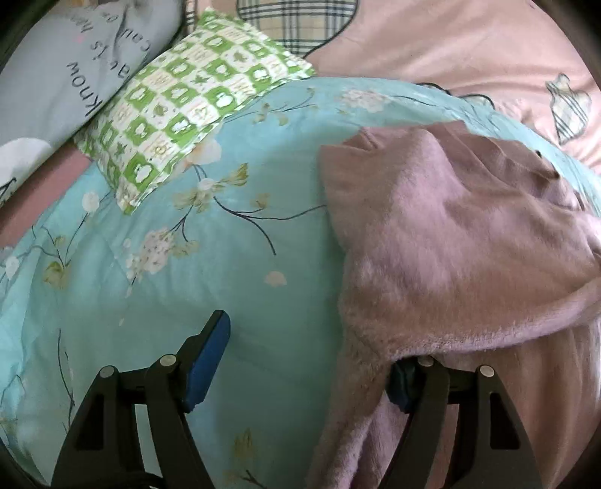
Which is nearer to the camera, would you say: the surface at x=203, y=432 or the surface at x=339, y=146?

surface at x=203, y=432

The surface at x=223, y=110 or the surface at x=425, y=155: which one is nearer the camera?

surface at x=425, y=155

How far is the surface at x=230, y=313 from where the picture was taken? Measure in centimeters. Just the number.

13.0

What's the z-distance of the surface at x=387, y=204 from the camera? Measure in centimeters. Just the number.

11.8

Please tell me the depth of the surface at x=255, y=314 as seen from the camera. Measure in centimeters. Just the number.

12.9

Work out how far the surface at x=339, y=146 is from the surface at x=255, y=314. Measure in centimeters. Just the number.

16.9

